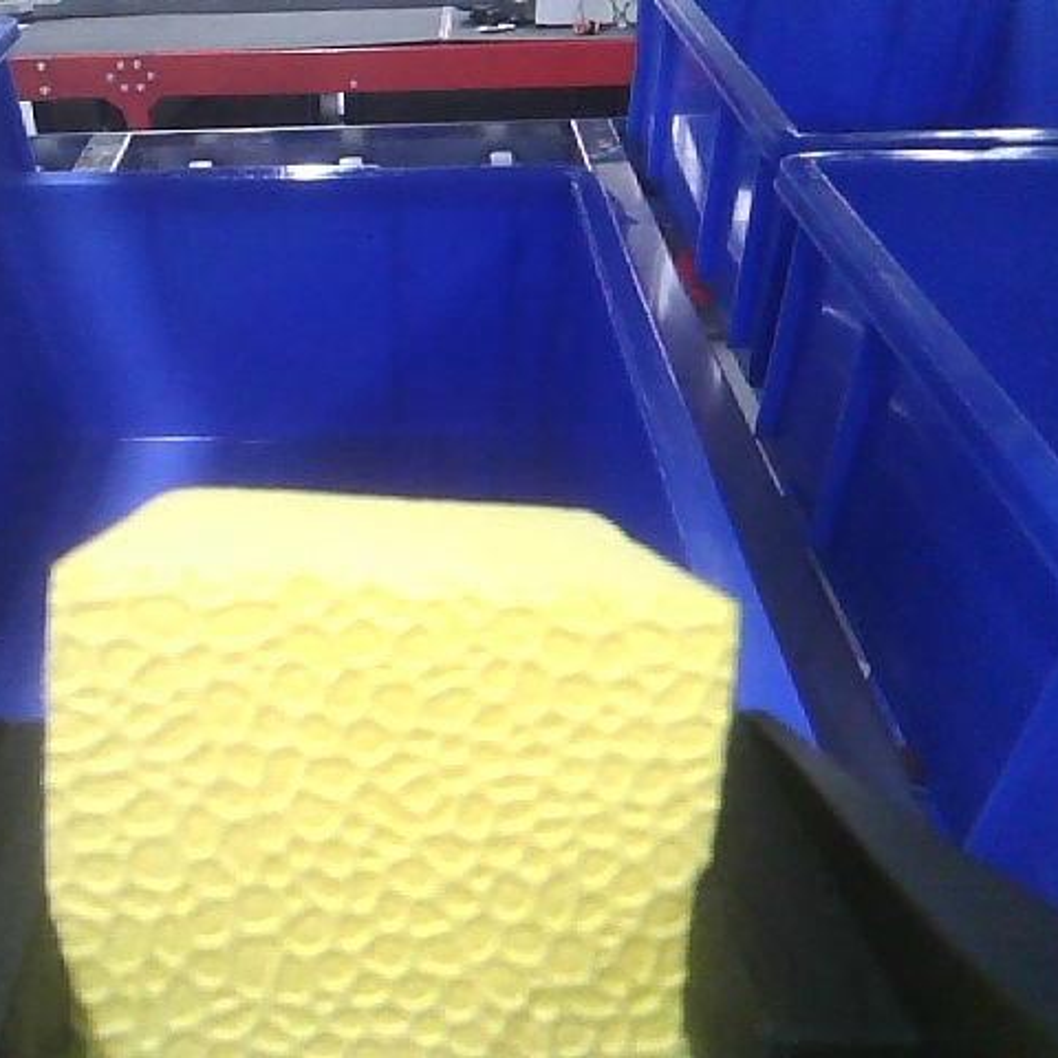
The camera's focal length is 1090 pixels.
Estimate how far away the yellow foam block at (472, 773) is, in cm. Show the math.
True size: about 5.3 cm
Opposite edges: (47, 773), (719, 773)
Apparent size = 719 - 47 = 672 px
Depth = focal length * true size / apparent size = 1090 * 5.3 / 672 = 8.6 cm
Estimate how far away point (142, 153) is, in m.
1.012
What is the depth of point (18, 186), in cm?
60.0
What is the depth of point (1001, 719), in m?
0.409
